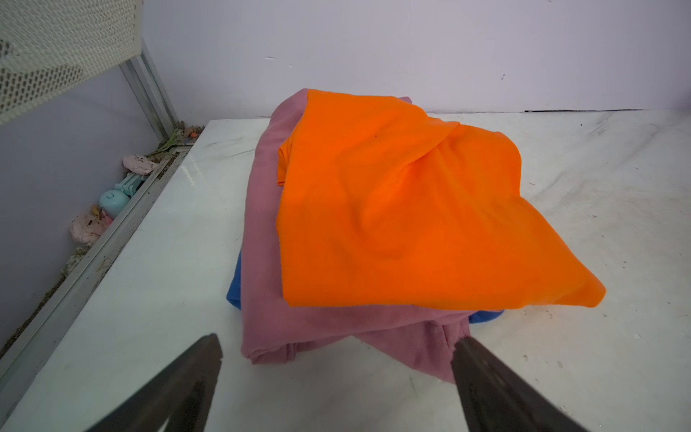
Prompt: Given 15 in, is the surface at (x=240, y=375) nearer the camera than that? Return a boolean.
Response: true

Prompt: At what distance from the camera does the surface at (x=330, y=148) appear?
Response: 6.7 in

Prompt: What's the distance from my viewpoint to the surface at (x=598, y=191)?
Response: 11.0 in

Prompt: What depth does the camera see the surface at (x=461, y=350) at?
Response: 3.5 in

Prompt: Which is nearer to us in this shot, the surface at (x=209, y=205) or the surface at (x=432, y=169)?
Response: the surface at (x=432, y=169)

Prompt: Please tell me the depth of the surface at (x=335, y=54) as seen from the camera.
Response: 13.9 in

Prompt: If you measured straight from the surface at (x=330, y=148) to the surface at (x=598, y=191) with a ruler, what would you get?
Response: 12.7 in

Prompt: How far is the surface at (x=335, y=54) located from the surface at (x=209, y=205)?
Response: 10.4 in

